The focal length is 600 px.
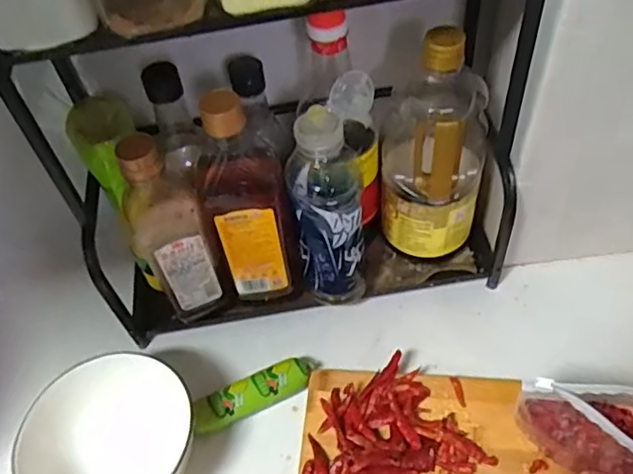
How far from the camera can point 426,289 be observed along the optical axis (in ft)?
2.118

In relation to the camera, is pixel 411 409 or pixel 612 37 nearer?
pixel 612 37

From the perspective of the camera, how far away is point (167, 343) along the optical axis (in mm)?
643

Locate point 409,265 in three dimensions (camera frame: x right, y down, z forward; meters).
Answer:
(0.104, 0.031, 0.662)

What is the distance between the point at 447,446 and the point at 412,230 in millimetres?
212

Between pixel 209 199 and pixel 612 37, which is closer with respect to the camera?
pixel 612 37

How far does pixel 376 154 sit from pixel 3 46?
13.16 inches

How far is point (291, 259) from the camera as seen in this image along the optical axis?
603 mm

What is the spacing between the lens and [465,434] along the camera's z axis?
0.538 meters

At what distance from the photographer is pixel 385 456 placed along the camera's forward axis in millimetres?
522

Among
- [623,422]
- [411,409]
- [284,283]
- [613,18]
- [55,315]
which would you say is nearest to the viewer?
[613,18]

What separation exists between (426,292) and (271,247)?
0.188 metres

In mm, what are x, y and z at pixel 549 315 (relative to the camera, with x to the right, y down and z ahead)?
(255, 86, 652)

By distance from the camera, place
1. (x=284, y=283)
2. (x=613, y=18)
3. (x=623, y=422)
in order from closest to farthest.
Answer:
(x=613, y=18) → (x=623, y=422) → (x=284, y=283)

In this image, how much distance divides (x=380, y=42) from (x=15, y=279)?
498 mm

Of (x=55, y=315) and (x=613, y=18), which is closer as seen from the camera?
(x=613, y=18)

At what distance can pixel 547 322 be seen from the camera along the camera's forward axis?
65.2 centimetres

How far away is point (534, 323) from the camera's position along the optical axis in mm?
652

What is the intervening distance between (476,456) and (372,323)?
17.5 cm

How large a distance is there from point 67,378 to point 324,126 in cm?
32.9

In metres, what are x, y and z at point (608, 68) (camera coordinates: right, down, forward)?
(0.221, -0.128, 0.451)

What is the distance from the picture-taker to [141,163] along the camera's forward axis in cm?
46.1

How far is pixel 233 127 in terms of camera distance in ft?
1.534
